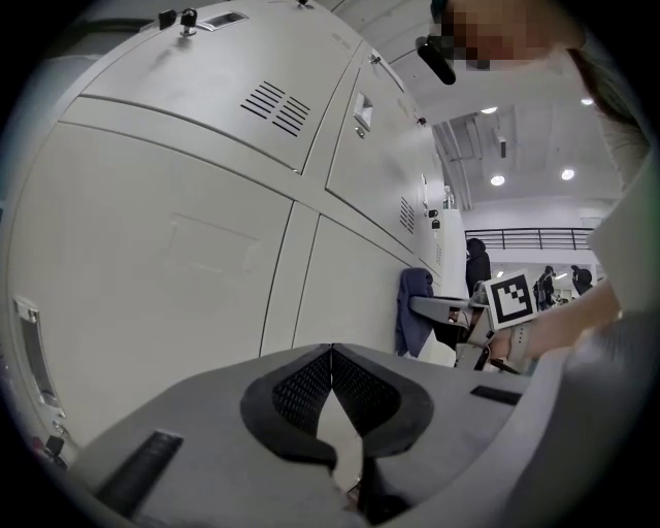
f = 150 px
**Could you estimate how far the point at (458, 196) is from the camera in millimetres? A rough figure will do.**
Approximately 4375 millimetres.

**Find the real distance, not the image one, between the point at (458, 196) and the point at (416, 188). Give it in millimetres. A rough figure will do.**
Approximately 6310 millimetres.

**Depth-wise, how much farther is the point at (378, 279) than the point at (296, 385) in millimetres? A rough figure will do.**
Approximately 169 millimetres.

